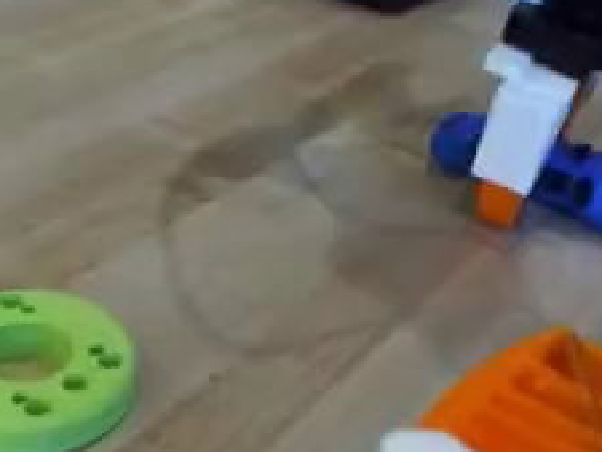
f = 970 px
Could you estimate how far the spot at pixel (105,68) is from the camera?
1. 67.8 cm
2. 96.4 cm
1
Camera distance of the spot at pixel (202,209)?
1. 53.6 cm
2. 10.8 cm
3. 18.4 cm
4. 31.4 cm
1
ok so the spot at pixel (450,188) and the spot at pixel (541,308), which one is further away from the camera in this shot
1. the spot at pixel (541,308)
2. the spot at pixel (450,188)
2
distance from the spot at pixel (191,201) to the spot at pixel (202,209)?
1.1 cm.
